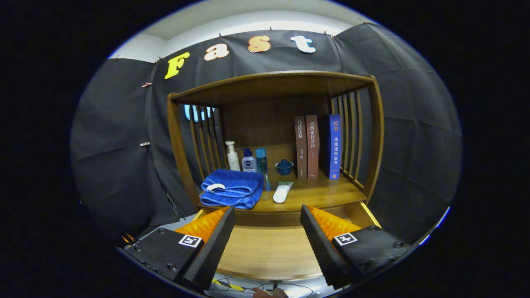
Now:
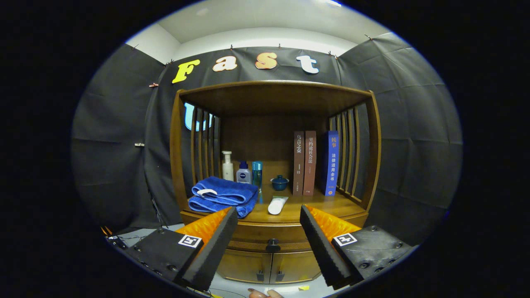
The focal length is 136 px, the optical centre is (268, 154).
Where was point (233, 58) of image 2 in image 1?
[224, 45]
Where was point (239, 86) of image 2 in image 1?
[231, 83]
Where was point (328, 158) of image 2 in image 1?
[331, 141]
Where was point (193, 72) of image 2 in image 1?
[184, 65]
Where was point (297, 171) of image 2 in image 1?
[300, 155]
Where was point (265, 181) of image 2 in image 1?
[271, 166]
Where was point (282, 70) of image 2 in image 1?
[277, 52]
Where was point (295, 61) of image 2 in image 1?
[290, 42]
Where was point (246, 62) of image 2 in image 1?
[238, 47]
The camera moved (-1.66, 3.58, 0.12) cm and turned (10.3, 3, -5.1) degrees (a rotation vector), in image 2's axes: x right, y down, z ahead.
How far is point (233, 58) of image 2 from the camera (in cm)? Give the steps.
In image 1: (224, 45)
Lens distortion: too large to triangulate
Depth ≈ 100.4 cm
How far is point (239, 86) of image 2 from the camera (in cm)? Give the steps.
In image 1: (231, 83)
Lens distortion: too large to triangulate
Depth ≈ 28.2 cm
